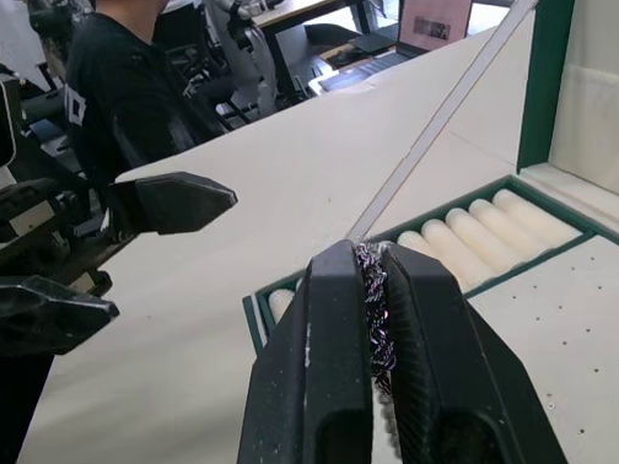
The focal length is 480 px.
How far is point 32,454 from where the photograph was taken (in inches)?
11.74

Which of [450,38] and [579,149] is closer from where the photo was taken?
[579,149]

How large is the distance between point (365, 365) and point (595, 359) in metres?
0.134

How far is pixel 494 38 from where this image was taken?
0.745 ft

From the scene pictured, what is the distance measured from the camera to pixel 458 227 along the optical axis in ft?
0.806

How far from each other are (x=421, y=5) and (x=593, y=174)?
3.177 feet

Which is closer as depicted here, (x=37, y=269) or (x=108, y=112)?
(x=37, y=269)

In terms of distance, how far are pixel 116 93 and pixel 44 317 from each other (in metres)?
0.822

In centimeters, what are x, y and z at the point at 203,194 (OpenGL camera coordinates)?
(-4.5, 1.6, -20.7)

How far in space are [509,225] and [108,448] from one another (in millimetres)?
253

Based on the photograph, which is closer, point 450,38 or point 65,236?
point 65,236

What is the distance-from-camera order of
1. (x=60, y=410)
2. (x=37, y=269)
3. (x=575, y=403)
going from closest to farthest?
(x=575, y=403) < (x=37, y=269) < (x=60, y=410)

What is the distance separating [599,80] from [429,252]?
11.6cm

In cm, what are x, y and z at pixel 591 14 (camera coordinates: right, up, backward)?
(13.4, 10.3, -21.6)

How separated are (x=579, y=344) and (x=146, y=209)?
18.8 cm

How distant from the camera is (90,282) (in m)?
0.215

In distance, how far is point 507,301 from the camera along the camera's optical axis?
0.193 metres

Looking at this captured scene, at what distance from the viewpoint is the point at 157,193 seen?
21.9 centimetres

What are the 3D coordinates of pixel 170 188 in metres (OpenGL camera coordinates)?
(-0.061, 0.019, -0.215)

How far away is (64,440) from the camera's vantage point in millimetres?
299

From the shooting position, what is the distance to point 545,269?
0.650ft

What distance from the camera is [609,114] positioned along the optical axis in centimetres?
21.7

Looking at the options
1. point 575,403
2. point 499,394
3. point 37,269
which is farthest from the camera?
point 37,269
